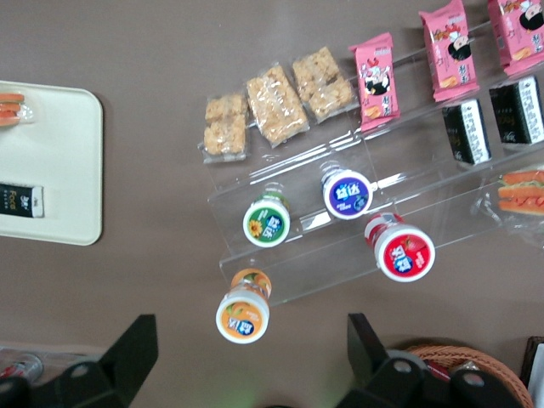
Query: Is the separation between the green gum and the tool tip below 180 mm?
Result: Nope
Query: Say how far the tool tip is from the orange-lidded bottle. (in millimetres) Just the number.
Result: 191
